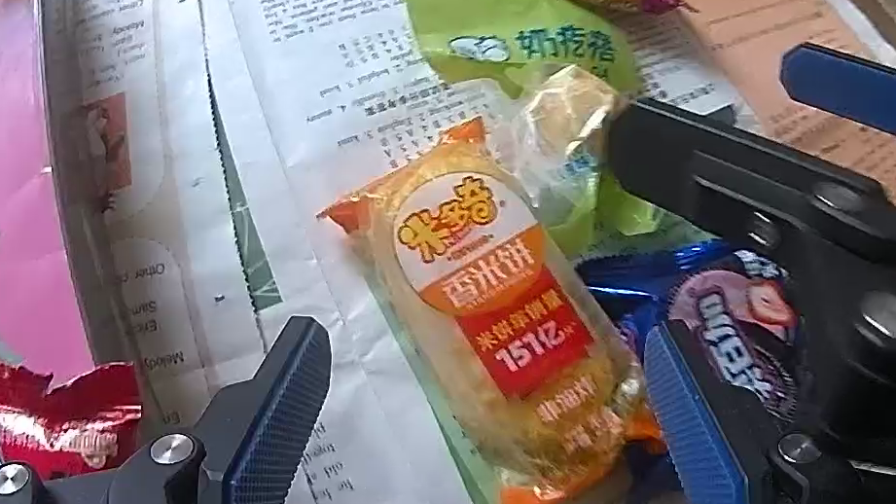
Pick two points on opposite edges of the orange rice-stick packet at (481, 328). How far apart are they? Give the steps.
Actual span ≈ 4.2 cm
Edge pixels: (425, 361), (576, 274)
Span in the image = √((576 - 425)² + (361 - 274)²) = 174 px
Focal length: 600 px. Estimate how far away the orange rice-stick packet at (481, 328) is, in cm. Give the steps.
Distance = focal length · actual span / span in the image = 600 · 4.2 / 174 = 14.5 cm
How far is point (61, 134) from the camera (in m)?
0.129
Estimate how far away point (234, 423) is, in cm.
7.9
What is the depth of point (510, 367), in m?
0.132
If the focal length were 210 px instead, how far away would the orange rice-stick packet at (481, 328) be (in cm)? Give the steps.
Distance = focal length · actual span / span in the image = 210 · 4.2 / 174 = 5.1 cm
